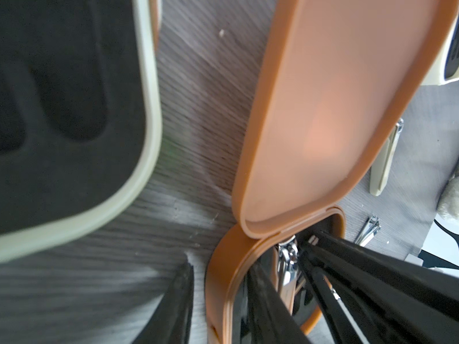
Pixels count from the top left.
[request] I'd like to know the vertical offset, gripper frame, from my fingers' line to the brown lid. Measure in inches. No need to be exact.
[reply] 4 in up.
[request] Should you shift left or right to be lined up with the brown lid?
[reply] Right.
